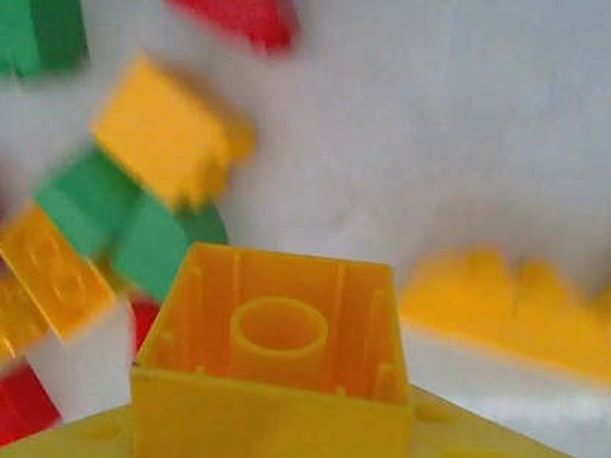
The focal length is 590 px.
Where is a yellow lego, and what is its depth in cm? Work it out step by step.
Position in the image: (177, 139)
Opposite edges: (117, 94), (227, 180)
Apparent size = √((227 − 117)² + (180 − 94)²) = 140 px
Physical size ≈ 4.6 cm
Distance from the camera = focal length × physical size ÷ apparent size = 590 × 4.6 ÷ 140 = 19.4 cm
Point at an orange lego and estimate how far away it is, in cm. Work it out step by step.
Position in the image: (68, 286)
Opposite edges: (20, 213), (93, 319)
Apparent size = √((93 − 20)² + (319 − 213)²) = 129 px
Physical size ≈ 4.8 cm
Distance from the camera = focal length × physical size ÷ apparent size = 590 × 4.8 ÷ 129 = 22.0 cm
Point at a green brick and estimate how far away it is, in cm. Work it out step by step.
Position in the image: (92, 195)
Opposite edges: (60, 171), (121, 231)
Apparent size = √((121 − 60)² + (231 − 171)²) = 86 px
Physical size ≈ 3.0 cm
Distance from the camera = focal length × physical size ÷ apparent size = 590 × 3.0 ÷ 86 = 20.6 cm
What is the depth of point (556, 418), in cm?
19.0
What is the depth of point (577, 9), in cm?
17.2
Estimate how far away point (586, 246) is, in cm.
18.0
